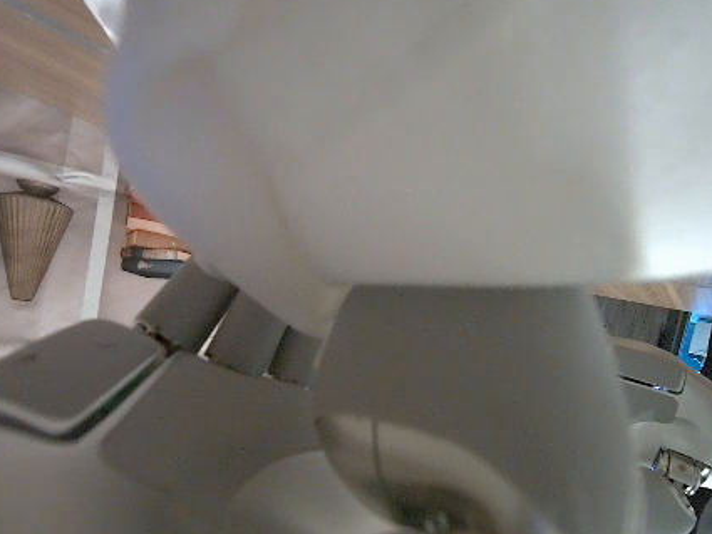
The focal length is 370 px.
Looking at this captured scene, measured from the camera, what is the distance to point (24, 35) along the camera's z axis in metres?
0.26

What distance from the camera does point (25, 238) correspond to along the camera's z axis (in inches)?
16.98

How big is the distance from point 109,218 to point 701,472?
0.63m

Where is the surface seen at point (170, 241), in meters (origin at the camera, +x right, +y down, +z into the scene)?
(-0.280, -0.034, 0.542)

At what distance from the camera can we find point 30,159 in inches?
16.72

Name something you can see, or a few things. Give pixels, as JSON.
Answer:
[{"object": "cloth", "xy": [461, 111]}]

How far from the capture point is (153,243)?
527mm

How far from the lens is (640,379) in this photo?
0.846ft

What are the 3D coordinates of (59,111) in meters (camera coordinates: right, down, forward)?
(-0.360, -0.174, 0.437)

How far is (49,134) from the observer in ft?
1.42

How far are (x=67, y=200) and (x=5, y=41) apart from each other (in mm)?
219

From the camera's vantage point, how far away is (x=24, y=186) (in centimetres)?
42.4

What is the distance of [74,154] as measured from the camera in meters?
0.45

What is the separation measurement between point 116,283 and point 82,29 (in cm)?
35.5
